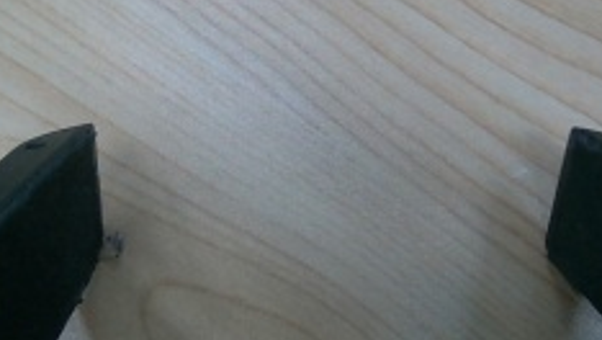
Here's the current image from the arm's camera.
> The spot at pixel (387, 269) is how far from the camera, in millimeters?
The distance from the camera to the spot at pixel (387, 269) is 102 millimeters.
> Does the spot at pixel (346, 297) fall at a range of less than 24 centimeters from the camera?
yep
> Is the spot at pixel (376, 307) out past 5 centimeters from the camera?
yep
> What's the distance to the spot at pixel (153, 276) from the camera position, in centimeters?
The spot at pixel (153, 276) sits 9.9 centimeters from the camera.
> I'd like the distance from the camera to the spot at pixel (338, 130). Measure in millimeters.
The estimated depth of the spot at pixel (338, 130) from the camera is 113 millimeters.
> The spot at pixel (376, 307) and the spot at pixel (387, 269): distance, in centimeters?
The distance from the spot at pixel (376, 307) to the spot at pixel (387, 269) is 0.7 centimeters.
